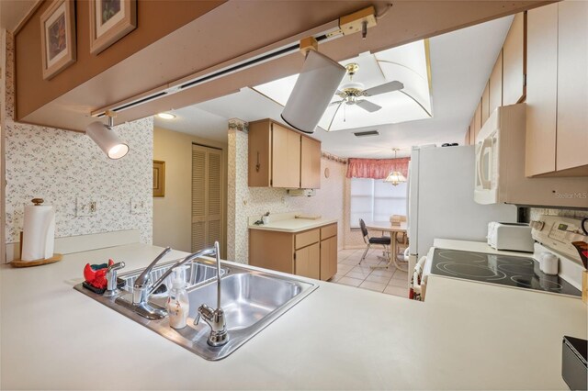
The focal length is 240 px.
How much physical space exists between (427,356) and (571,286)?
1035mm

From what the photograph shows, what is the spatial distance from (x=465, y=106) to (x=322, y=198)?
3.18m

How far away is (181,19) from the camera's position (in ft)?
2.07

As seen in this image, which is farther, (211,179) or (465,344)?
(211,179)

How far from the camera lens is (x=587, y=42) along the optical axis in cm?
61

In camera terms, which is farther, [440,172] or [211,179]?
[211,179]

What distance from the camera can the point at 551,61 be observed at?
79cm

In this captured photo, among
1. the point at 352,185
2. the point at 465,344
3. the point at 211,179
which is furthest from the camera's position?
the point at 352,185

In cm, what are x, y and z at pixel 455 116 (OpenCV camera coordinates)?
(183, -90, 276)

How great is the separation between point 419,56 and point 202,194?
3.38 m

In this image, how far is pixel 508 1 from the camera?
1.69 ft

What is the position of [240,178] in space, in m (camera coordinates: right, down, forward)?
(-0.67, -0.21, 3.04)

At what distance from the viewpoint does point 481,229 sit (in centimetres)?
211

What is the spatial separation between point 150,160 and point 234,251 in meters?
1.41

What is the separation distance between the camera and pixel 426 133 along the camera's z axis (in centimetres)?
355

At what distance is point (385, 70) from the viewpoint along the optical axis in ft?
6.72

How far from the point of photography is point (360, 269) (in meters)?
4.43

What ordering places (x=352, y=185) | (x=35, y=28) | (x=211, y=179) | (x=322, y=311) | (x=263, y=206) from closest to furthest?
(x=322, y=311) < (x=35, y=28) < (x=263, y=206) < (x=211, y=179) < (x=352, y=185)

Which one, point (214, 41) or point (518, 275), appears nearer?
point (214, 41)

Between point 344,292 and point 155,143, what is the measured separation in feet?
10.7

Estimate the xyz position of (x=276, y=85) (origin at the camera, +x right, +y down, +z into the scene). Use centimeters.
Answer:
(-17, -104, 231)

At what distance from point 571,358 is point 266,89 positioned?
232 centimetres

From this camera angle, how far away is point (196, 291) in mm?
1135
